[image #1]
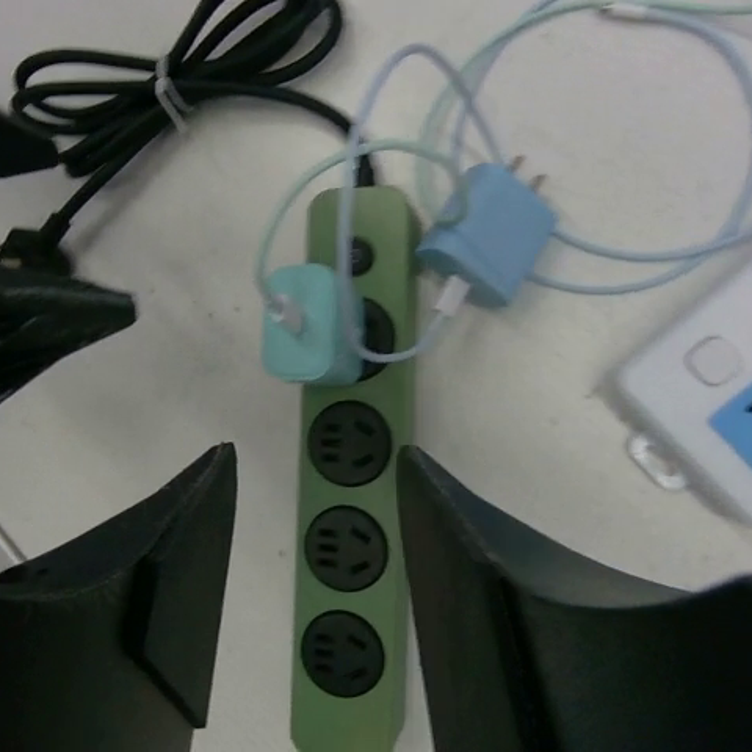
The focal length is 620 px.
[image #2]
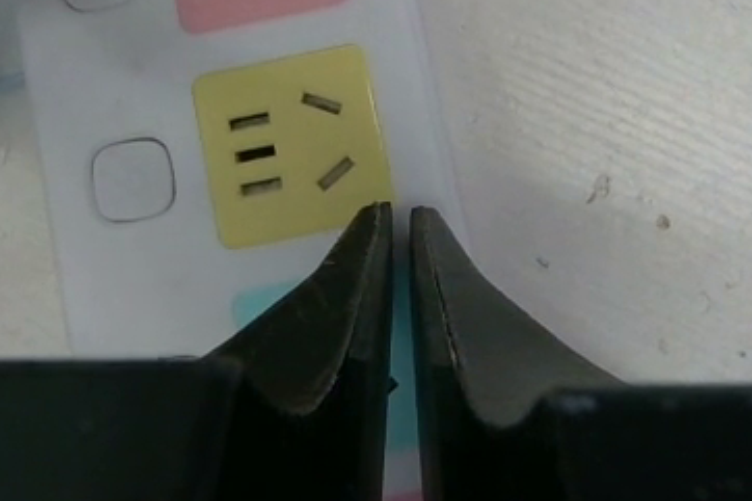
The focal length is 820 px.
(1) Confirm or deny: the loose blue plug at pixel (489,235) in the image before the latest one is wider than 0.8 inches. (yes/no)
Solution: yes
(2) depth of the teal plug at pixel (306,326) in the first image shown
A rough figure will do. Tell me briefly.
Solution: Close to 9 inches.
